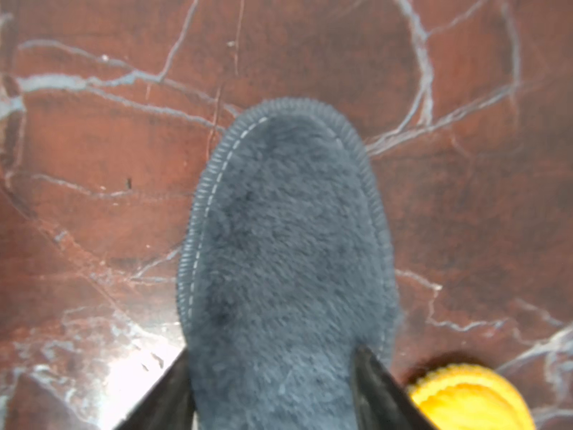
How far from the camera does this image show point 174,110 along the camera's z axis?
79 mm

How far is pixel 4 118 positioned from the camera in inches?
2.98

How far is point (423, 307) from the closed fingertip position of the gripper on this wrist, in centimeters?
6.1

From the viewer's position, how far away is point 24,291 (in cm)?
8.7

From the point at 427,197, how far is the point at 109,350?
13.5 centimetres

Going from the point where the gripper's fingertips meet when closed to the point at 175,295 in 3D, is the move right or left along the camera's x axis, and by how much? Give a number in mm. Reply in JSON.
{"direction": "left", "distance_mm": 38}

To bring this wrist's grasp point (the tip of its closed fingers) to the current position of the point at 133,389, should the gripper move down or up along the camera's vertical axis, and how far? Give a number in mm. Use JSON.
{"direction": "down", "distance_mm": 17}

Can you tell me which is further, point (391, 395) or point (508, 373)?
point (508, 373)

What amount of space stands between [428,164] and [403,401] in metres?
0.07

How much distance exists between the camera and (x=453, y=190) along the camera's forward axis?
9.1 centimetres

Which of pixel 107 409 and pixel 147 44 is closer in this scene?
pixel 147 44

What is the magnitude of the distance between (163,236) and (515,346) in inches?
5.78

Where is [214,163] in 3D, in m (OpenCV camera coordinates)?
(-0.024, -0.016, 0.079)

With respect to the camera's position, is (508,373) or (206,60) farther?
(508,373)

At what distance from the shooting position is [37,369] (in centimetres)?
9.3

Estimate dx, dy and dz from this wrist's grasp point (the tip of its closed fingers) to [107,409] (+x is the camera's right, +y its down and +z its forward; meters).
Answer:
(-0.072, 0.026, 0.004)

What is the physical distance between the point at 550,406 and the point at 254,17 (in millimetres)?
187

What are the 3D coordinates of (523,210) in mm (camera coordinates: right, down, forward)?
(87, -2, 94)

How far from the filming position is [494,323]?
0.10m

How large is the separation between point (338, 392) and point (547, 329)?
9.1cm

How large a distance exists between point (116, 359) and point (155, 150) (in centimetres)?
8.1

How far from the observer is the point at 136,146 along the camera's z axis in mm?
80

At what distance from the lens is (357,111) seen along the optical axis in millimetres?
84

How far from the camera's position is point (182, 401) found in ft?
0.24

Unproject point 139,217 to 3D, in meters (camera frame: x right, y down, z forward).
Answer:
(-0.053, 0.001, 0.085)
